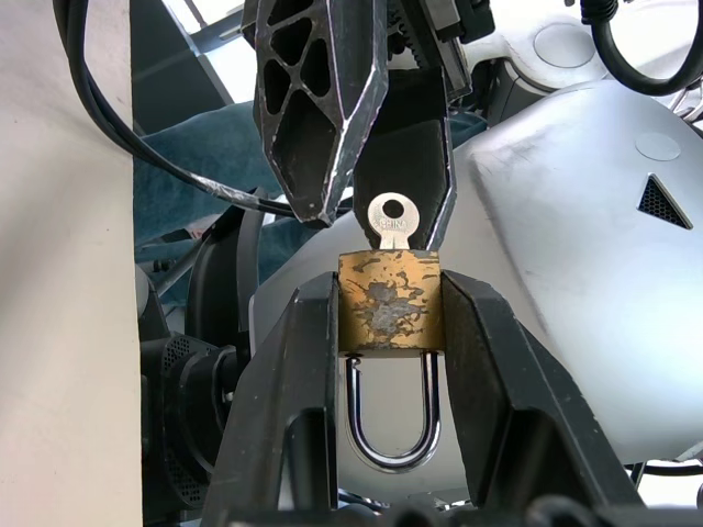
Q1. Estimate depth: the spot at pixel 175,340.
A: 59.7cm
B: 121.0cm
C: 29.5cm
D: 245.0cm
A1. C

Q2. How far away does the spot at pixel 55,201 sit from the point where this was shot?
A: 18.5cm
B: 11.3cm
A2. A

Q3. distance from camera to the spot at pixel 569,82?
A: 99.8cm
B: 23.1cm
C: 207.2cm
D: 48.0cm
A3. B

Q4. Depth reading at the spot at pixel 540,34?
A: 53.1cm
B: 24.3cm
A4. B

